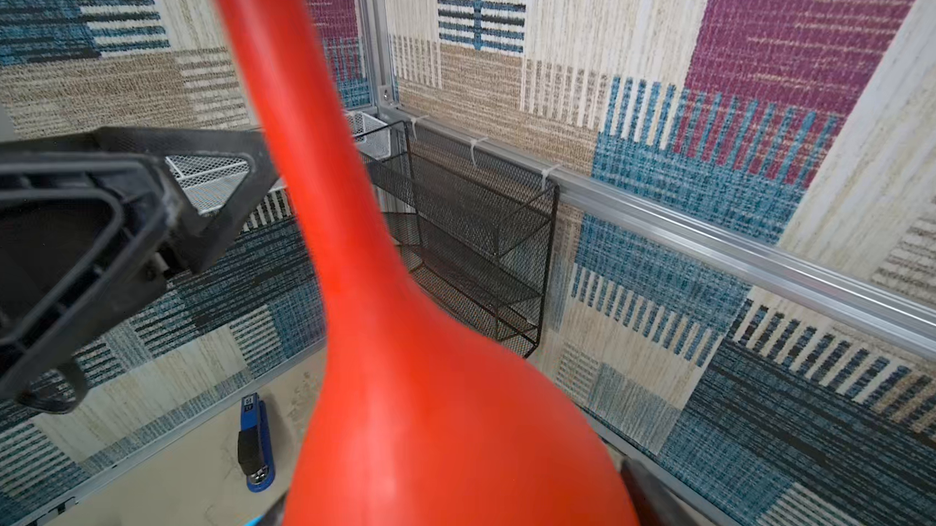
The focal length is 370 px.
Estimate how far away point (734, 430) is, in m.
0.511
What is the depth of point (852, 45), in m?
0.288
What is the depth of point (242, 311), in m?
0.682
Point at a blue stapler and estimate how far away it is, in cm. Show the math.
Position in the image: (256, 448)
Edge pixels: (246, 396), (260, 491)
Size in pixels = sqrt((260 - 246)^2 + (491 - 396)^2) = 96 px
Physical size: about 14.6 cm
Distance = focal length * physical size / size in pixels = 370 * 14.6 / 96 = 56.3 cm
